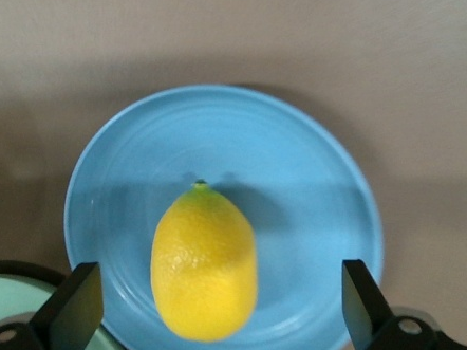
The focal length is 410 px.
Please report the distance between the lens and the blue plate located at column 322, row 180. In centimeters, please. around 25.2 centimeters
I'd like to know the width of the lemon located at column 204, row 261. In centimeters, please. around 6.0 centimeters
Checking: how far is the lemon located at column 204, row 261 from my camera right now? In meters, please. around 0.219 meters
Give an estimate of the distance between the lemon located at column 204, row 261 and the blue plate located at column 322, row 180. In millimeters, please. around 86 millimeters
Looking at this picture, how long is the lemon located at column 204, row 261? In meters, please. around 0.089 meters
